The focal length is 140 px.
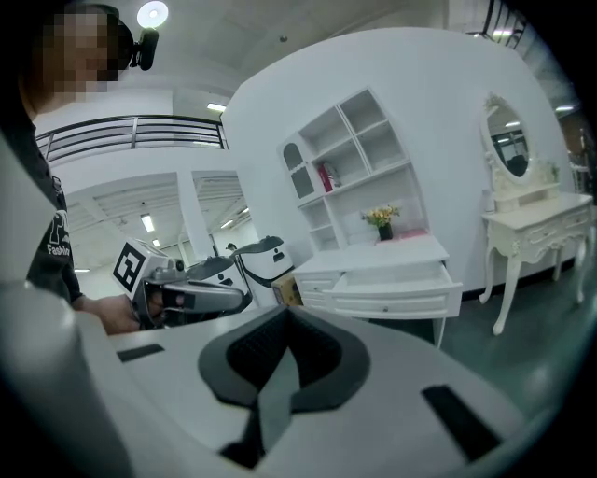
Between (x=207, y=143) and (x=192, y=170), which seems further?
(x=207, y=143)

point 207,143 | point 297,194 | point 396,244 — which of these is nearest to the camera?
point 396,244

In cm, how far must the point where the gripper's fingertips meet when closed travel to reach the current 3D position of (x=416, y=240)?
106.3

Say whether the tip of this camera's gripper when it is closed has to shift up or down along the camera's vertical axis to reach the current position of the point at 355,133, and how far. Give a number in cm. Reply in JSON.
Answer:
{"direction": "up", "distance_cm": 82.0}

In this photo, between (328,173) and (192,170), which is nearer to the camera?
(328,173)

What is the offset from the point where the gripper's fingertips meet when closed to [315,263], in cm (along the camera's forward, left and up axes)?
(102.0, -18.1, -15.2)

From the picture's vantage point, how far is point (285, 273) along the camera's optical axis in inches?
61.31

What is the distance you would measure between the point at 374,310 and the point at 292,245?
4.463 ft

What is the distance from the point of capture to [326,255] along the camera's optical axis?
49.48 inches

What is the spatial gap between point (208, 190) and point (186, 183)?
1.19 metres

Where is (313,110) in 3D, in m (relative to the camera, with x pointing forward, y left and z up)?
(1.137, -0.199, 1.301)

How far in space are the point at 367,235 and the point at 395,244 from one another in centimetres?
36.4

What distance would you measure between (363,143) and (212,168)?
203.5 centimetres

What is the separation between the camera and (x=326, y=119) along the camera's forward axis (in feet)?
3.25

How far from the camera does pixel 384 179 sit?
101.4cm

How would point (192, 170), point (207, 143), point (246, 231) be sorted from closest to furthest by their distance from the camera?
point (192, 170)
point (207, 143)
point (246, 231)

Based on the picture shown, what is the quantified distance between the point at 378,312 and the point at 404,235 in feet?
2.35

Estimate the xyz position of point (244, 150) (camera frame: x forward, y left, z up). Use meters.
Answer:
(1.900, 0.759, 1.349)

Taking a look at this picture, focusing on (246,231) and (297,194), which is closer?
(297,194)

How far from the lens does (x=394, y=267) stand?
0.63 meters

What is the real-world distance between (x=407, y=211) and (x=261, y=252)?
1.38m

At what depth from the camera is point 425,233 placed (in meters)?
0.79

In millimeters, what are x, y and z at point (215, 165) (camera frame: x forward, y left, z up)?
(1881, 1230, 1131)

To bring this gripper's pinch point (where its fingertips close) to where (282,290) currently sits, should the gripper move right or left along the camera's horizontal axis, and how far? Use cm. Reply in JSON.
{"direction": "left", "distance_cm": 9.5}

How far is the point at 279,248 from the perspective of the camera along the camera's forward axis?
1.55 meters

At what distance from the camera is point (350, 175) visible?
1.17m

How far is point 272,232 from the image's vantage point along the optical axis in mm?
1990
